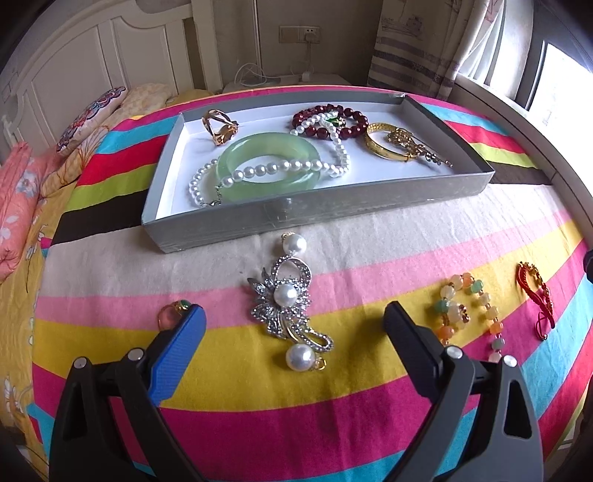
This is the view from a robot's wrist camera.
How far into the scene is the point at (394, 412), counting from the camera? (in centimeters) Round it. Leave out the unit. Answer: 8
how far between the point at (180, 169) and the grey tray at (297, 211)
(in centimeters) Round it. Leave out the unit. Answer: 13
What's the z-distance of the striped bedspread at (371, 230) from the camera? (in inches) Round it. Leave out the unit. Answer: 6
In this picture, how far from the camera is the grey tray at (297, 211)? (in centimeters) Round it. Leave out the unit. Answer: 13
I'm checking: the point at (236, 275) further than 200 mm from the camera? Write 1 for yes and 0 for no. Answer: 0
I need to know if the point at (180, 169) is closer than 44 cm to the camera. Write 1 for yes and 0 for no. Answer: 1
